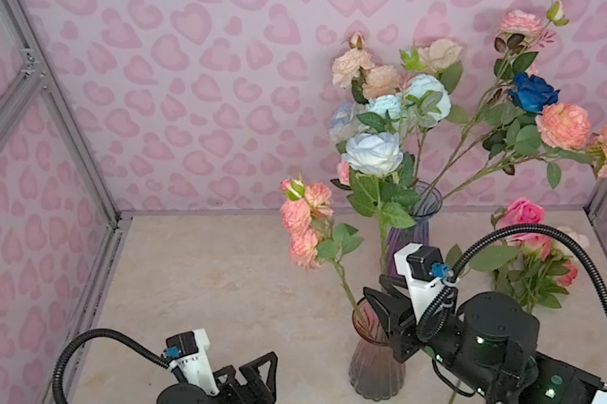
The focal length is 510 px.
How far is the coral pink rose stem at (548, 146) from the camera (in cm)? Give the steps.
Actual span ~ 12.2 cm
Endpoints: (544, 105), (552, 186)
Span in the image = sqrt((552 - 544)**2 + (186 - 105)**2) = 81 px
Distance from the camera = focal length * actual span / span in the image = 510 * 12.2 / 81 = 76.8 cm
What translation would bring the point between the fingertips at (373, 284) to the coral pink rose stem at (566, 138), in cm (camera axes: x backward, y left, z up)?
-1.4, -26.6, 20.0
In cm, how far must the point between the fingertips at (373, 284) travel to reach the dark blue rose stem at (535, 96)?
37.7
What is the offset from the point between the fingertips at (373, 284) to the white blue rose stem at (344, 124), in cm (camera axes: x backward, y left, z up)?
-14.7, 3.4, 25.4
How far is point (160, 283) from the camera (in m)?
1.109
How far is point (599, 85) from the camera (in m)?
1.018
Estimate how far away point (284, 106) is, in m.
1.052
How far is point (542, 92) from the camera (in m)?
0.745
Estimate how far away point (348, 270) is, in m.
0.734
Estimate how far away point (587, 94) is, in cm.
103.2
